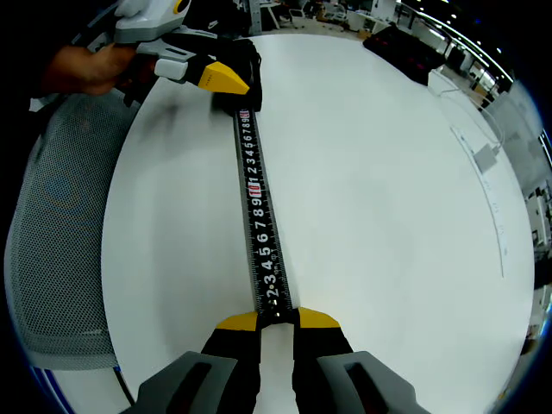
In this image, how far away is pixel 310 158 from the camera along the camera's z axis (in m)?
0.164

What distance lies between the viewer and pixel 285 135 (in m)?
0.173

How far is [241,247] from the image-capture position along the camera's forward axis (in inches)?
5.57

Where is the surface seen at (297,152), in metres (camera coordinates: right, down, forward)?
(0.019, -0.065, 0.166)

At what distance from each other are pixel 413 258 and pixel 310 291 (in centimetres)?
10.3

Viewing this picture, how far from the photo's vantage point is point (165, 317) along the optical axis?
12.3 centimetres

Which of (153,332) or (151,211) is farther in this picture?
(151,211)

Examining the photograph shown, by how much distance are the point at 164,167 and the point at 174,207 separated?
0.056 metres

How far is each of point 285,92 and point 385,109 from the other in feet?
0.466

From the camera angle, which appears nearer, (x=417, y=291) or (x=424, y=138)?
(x=417, y=291)

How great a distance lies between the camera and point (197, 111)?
19.4cm

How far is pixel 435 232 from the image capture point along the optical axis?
0.140 meters

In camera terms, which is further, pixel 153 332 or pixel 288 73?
pixel 288 73

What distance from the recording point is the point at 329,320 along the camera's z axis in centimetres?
8.4

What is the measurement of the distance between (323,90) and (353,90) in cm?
4.7

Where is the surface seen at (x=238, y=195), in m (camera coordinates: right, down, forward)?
(-0.034, -0.022, 0.155)

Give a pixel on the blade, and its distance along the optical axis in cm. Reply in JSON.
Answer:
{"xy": [257, 216], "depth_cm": 12.9}

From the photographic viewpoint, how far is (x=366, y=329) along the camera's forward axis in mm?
119
